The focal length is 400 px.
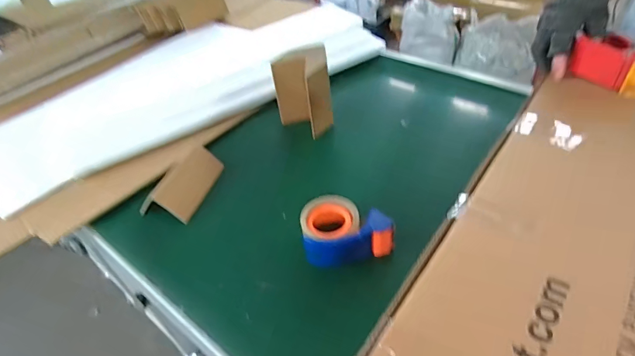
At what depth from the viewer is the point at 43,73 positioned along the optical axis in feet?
3.622

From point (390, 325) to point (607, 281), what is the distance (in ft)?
0.683

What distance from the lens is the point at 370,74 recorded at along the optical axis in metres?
1.014

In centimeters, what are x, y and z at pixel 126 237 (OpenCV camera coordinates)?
(-34.6, 10.8, 73.2)

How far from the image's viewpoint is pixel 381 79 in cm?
101.3

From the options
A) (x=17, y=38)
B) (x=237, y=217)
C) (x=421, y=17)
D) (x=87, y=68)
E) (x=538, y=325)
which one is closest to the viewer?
(x=538, y=325)

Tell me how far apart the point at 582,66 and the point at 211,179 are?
0.636m

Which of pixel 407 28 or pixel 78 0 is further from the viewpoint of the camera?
pixel 407 28

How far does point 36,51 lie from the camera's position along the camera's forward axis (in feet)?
3.438

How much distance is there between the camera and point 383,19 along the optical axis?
2.283m

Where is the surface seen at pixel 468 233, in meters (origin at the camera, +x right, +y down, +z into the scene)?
(0.168, 0.061, 0.450)

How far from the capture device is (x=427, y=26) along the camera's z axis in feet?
5.783

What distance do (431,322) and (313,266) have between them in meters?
0.266

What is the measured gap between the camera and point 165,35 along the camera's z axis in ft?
3.908

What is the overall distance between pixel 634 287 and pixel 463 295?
0.152 metres

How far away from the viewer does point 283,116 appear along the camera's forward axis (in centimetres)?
88.4

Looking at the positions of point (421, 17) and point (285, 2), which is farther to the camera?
point (421, 17)

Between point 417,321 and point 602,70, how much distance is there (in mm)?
461

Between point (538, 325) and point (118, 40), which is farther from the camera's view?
point (118, 40)

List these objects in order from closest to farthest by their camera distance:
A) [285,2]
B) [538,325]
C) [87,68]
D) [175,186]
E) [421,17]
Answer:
[538,325]
[175,186]
[87,68]
[285,2]
[421,17]

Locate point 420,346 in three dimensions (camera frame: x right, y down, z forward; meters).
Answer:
(0.094, 0.155, 0.370)

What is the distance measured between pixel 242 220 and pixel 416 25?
1.424 m

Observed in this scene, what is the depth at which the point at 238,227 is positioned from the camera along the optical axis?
79.3 centimetres
